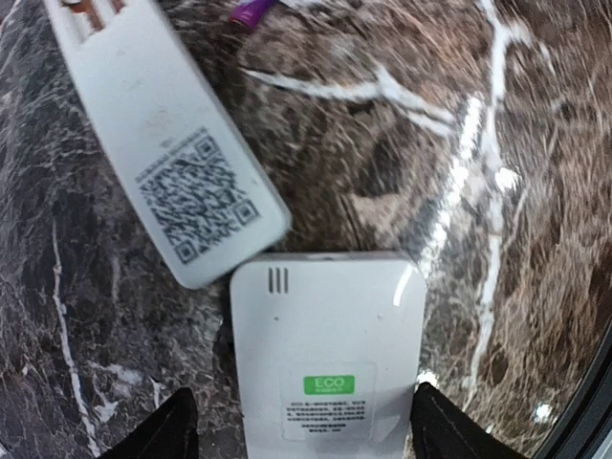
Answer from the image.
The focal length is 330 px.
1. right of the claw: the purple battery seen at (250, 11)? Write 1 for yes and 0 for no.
0
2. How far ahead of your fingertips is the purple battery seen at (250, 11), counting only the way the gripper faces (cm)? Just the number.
4.6
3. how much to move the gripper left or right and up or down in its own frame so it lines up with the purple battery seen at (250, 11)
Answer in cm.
left: 1.8 and up: 11.5
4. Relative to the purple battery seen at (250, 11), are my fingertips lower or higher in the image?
lower
